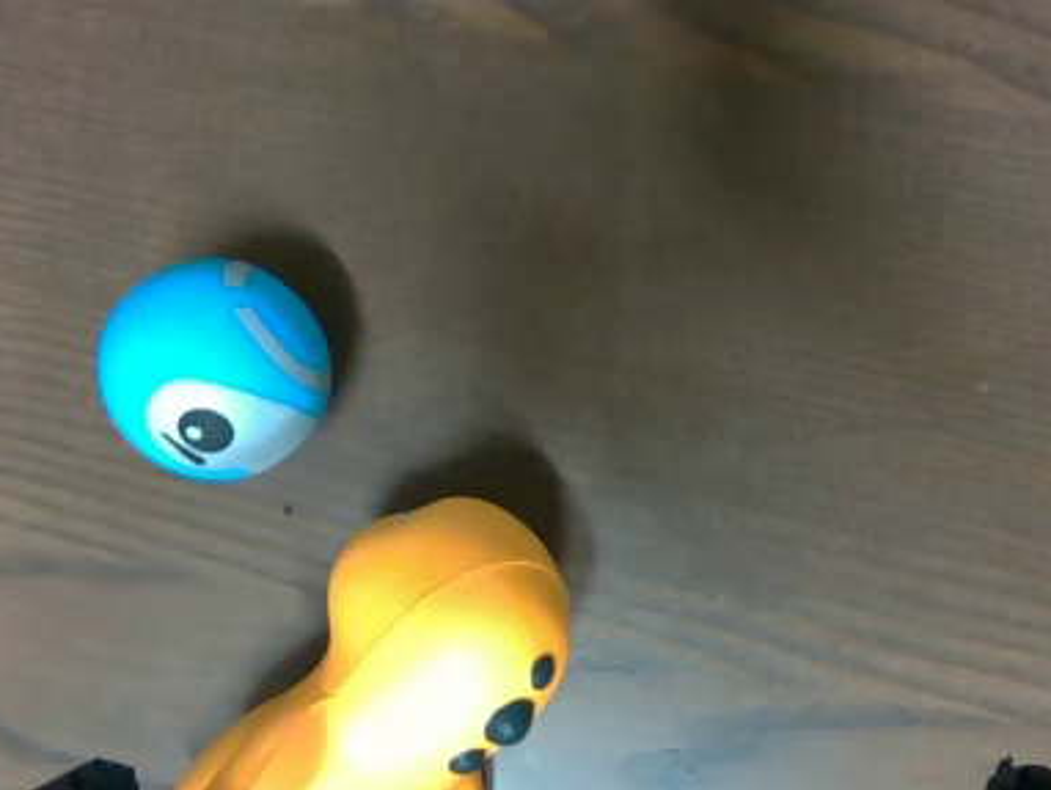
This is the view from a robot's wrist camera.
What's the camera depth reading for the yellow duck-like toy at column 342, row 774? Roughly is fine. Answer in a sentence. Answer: From where the picture was taken, the yellow duck-like toy at column 342, row 774 is about 21 cm away.
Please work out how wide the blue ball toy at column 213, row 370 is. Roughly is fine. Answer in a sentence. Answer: The real width of the blue ball toy at column 213, row 370 is roughly 6 cm.
